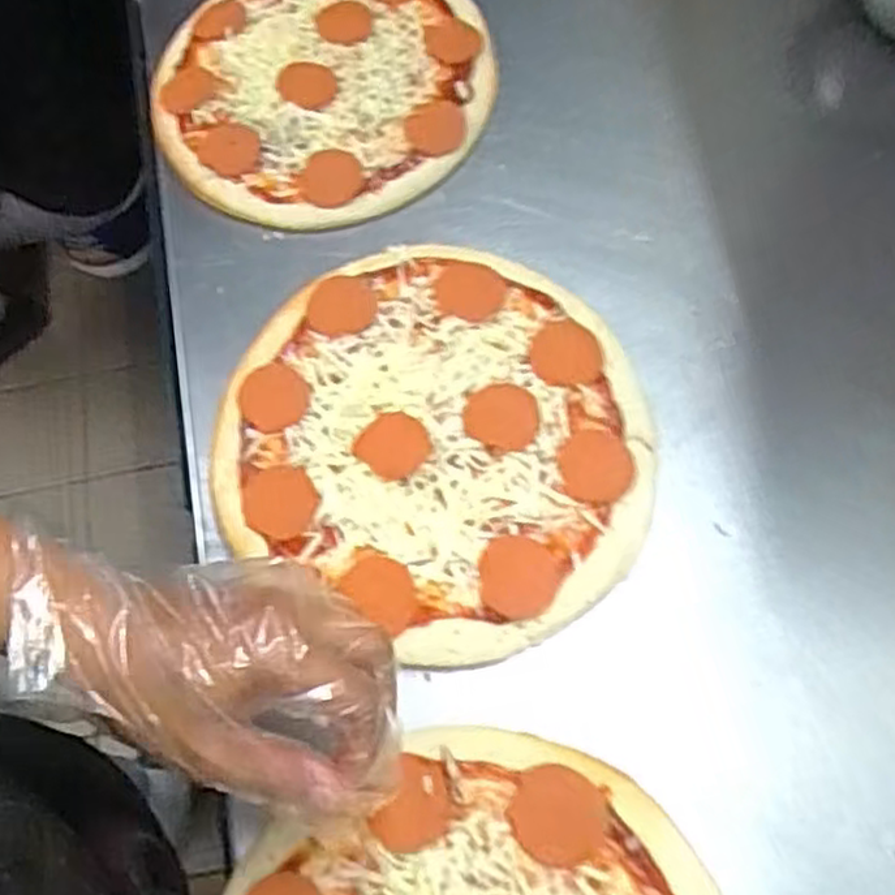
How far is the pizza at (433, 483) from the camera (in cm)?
55.8
